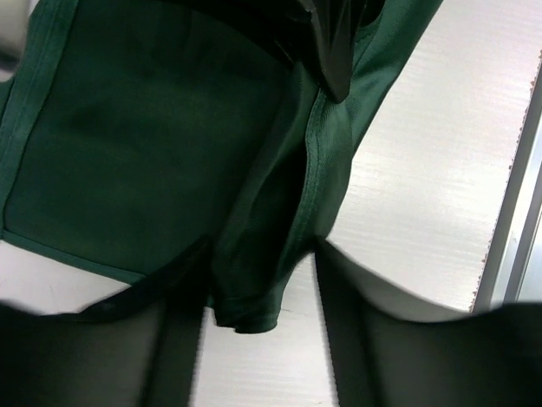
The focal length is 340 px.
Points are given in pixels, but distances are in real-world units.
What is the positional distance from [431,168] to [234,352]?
0.529 feet

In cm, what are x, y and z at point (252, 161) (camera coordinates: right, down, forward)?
(-1.0, -2.3, 18.5)

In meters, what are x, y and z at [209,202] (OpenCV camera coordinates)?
(-0.034, -0.001, 0.188)

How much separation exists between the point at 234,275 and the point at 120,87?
4.43 inches

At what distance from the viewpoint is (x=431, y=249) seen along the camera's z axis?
0.210m

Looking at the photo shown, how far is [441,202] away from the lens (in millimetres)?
208

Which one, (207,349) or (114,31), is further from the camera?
(207,349)

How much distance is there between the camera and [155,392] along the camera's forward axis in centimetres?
7.3

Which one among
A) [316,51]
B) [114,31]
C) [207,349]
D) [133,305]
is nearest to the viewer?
[133,305]

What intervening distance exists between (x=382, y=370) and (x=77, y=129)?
7.03 inches

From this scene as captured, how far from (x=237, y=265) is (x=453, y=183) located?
14.2cm

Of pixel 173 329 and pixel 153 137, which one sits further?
pixel 153 137

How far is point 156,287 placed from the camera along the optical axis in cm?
9.0

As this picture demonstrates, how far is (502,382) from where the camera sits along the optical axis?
3.6 centimetres

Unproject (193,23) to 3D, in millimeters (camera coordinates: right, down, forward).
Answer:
(-40, -93, 175)

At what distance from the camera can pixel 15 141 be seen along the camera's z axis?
171mm

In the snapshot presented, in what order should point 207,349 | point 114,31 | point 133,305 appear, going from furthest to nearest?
point 207,349 > point 114,31 > point 133,305

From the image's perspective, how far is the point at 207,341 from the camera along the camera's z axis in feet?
0.653

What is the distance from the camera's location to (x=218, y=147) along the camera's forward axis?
0.185 meters

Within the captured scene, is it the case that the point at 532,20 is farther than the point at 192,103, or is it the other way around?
the point at 532,20

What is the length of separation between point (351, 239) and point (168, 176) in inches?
4.37

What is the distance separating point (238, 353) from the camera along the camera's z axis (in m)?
0.202

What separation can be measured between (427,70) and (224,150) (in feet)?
0.416
